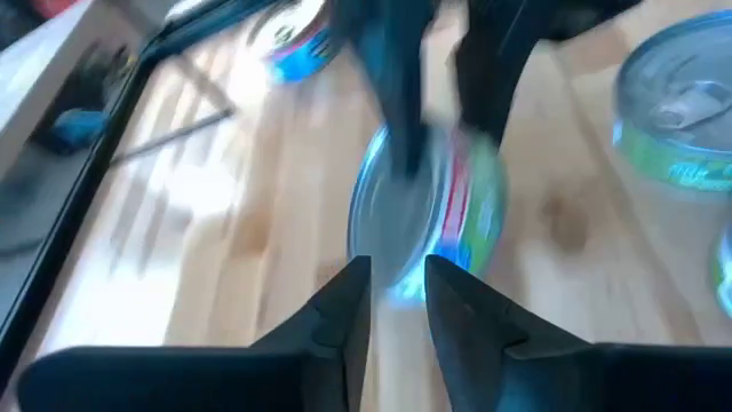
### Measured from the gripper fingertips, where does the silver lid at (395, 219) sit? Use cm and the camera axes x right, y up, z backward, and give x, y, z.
(0.1, 1.5, -4.8)

